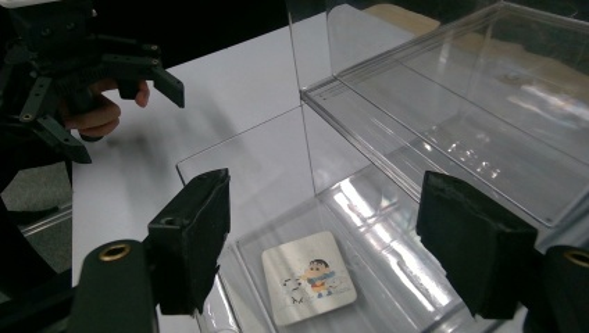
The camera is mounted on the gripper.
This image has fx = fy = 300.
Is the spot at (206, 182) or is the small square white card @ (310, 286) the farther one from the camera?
the small square white card @ (310, 286)
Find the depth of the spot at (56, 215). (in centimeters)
131.2 centimeters
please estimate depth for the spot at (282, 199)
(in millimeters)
257 millimeters
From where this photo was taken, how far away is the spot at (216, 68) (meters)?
0.475 meters
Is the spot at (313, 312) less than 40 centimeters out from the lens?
yep
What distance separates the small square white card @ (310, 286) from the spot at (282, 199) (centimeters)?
7.4 centimeters
